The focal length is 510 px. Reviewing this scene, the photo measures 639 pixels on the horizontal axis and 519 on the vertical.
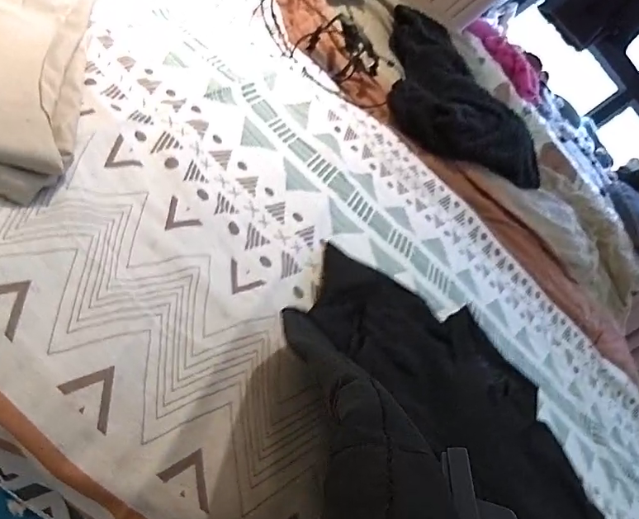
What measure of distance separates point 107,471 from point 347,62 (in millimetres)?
967

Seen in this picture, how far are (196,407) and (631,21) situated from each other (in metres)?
2.203

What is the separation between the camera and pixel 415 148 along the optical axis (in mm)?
1038

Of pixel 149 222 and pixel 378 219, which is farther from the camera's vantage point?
pixel 378 219

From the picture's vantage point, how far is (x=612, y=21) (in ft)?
5.564

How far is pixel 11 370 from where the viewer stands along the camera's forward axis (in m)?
0.258

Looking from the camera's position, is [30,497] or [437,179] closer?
[30,497]

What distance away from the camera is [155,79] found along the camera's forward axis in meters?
0.567

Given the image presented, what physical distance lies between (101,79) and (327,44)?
0.644m

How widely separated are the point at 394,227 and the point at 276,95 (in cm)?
27.9

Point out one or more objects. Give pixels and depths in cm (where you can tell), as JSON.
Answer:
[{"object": "patterned bedspread", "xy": [132, 253], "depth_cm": 38.3}, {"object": "loose black garment", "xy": [454, 96]}, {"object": "large black jacket", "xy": [421, 369]}]

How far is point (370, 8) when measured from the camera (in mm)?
1247

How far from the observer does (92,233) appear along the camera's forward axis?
0.364 m

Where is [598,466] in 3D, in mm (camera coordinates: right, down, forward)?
(470, 351, 721)

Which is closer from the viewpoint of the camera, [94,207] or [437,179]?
[94,207]

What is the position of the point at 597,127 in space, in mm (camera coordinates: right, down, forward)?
(1452, -766, 2393)

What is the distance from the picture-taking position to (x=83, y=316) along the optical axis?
316mm

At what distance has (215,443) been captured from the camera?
12.80 inches
